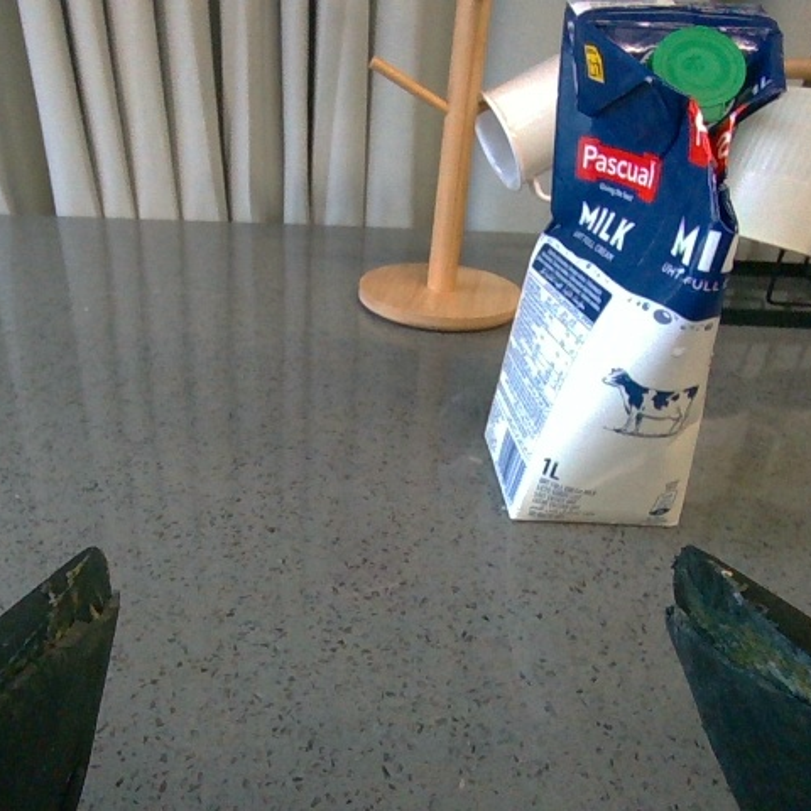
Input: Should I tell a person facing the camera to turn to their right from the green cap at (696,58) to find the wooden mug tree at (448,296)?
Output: Yes
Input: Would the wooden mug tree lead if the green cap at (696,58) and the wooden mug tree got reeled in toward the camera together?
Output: No
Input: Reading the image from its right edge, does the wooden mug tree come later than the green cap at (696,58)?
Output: Yes
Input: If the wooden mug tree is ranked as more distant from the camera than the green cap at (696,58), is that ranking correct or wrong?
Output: Correct
